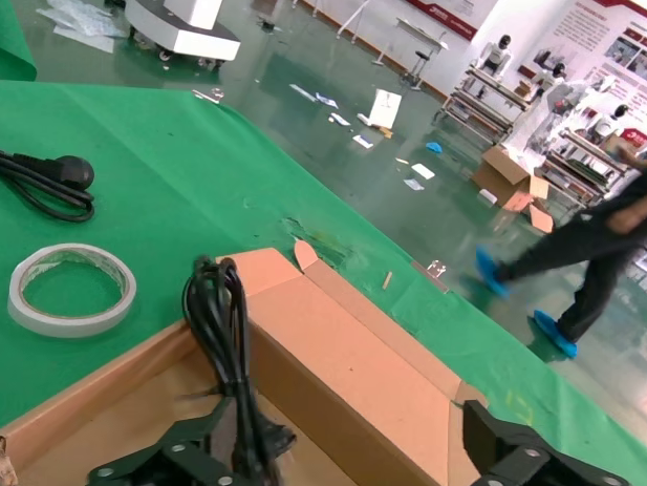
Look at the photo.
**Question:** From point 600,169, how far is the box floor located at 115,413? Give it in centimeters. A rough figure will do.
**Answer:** 652

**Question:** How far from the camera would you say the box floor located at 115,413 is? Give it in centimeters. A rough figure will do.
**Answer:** 28

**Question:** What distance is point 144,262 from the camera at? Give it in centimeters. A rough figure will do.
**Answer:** 40

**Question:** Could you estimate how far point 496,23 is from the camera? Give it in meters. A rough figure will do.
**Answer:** 5.87

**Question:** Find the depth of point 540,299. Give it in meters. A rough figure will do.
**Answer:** 2.80

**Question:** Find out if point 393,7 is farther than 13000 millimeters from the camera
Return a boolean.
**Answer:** False

